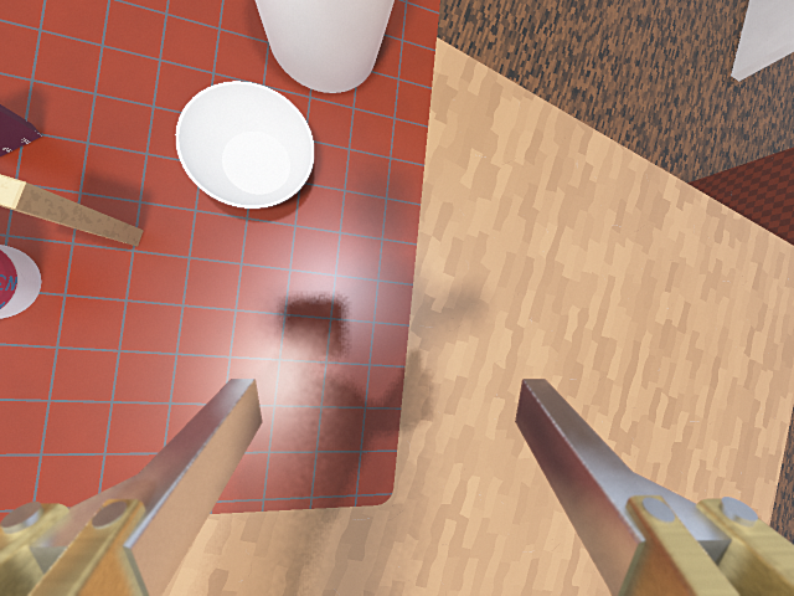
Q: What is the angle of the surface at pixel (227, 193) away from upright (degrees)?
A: Approx. 34°
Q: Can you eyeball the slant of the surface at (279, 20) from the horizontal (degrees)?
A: Approx. 86°
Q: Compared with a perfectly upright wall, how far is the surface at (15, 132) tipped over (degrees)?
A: Approx. 0°
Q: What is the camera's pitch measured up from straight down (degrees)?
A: Approx. 13°
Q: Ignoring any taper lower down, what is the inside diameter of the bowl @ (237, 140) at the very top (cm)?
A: Approx. 7.7cm
